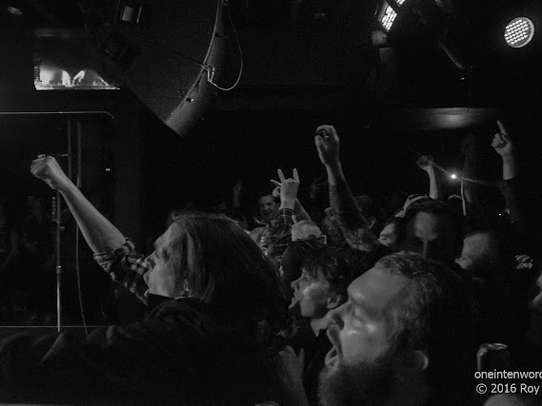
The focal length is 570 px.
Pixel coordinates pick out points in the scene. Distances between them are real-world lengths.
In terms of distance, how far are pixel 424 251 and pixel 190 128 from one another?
1790 mm

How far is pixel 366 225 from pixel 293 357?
1.27m

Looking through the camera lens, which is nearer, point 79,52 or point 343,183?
point 343,183

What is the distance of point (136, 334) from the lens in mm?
1337

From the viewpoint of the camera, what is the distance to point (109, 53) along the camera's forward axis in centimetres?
325

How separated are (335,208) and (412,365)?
1.83 metres

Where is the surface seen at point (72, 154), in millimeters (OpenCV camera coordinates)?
(-1064, -261, 3086)

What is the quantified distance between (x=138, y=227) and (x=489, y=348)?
393 centimetres

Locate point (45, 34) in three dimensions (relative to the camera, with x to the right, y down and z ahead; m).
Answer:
(-1.94, -1.45, 4.95)

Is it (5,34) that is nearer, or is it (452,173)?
(5,34)

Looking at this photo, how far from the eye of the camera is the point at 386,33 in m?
4.13

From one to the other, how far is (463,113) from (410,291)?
13.4ft

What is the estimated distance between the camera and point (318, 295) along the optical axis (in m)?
2.40

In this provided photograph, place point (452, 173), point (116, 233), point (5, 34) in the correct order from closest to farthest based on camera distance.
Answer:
1. point (116, 233)
2. point (5, 34)
3. point (452, 173)

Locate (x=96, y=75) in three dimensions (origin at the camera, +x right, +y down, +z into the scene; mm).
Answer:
(-1511, -1107, 4975)

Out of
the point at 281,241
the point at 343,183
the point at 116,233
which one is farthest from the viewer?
the point at 281,241

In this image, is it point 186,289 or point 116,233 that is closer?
point 186,289

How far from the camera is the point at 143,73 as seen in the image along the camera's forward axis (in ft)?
10.9

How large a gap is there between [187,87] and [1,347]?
219 centimetres

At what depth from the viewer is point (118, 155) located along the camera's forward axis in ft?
16.9

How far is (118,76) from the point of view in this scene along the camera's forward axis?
345 centimetres

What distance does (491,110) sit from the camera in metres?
4.86

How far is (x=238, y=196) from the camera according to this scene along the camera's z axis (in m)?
6.16
